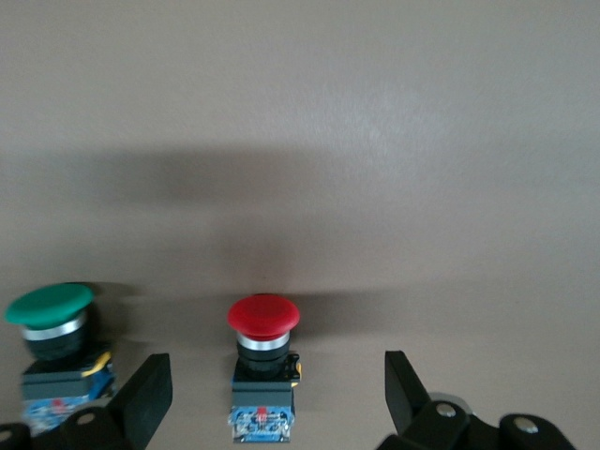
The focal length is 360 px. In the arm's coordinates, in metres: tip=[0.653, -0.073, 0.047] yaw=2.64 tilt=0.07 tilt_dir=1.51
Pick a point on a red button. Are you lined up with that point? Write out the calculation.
Red button: pixel (263, 366)
Going straight down, the gripper lands at: (279, 334)
Error right in the image ≈ -0.009 m
Error up in the image ≈ -0.019 m
Image right, in the arm's axes = (cos(yaw), sin(yaw)) = (cos(2.64), sin(2.64)) = (-0.877, 0.481)
Image up, in the arm's axes = (-sin(yaw), cos(yaw)) = (-0.481, -0.877)
Move = error right × image right + error up × image up = -0.009 × (-0.877, 0.481) + (-0.019) × (-0.481, -0.877) = (0.017, 0.012) m
New position = tip + move = (0.653, -0.073) + (0.017, 0.012) = (0.670, -0.061) m
Length of the move = √(0.017² + 0.012²) = 0.021 m
Lined up (within 0.02 m)? 0.021 ≥ 0.02, so no
